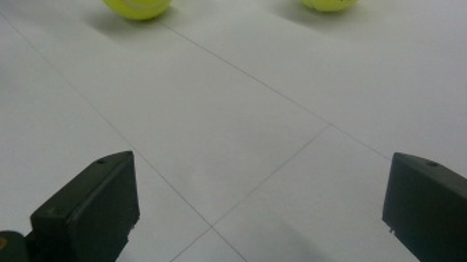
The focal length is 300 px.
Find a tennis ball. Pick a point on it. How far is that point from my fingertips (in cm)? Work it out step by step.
Where the fingertips would meet: at (256, 169), depth ≈ 11.2 cm
Tennis ball: at (137, 3), depth ≈ 22.7 cm
Forward = object depth - fingertip depth = 22.7 - 11.2 = 11.5 cm
Right of the fingertips ≈ -8.0 cm
Down from the fingertips ≈ -11.9 cm
Total distance = √(forward² + right² + down²) = √(11.5² + (-8.0)² + (-11.9)²) = 18.4 cm
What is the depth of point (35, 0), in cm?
28.6
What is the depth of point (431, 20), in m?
0.252
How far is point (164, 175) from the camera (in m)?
0.158
